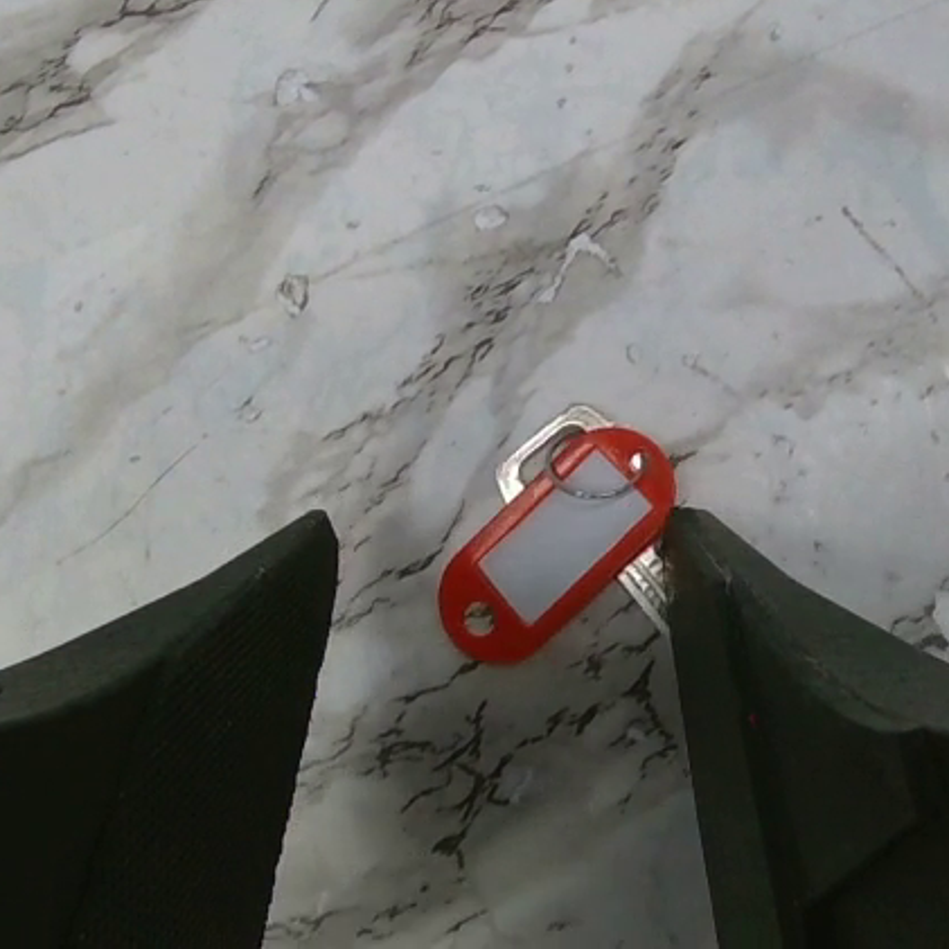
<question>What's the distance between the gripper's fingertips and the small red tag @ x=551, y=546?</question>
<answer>10 mm</answer>
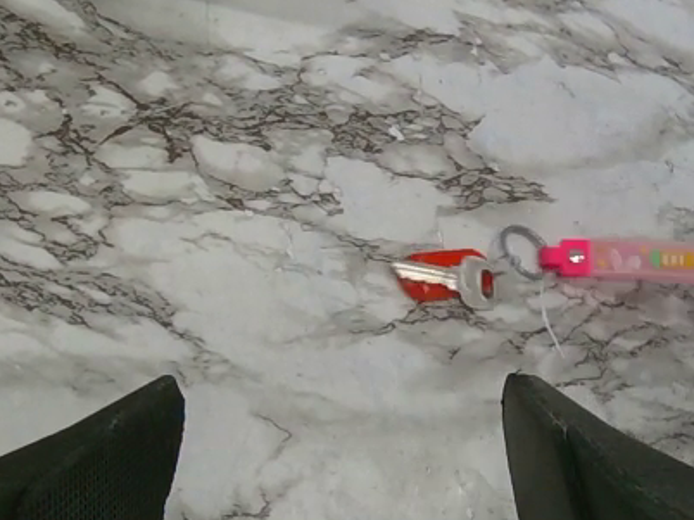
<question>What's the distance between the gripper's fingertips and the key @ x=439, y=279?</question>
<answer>166 mm</answer>
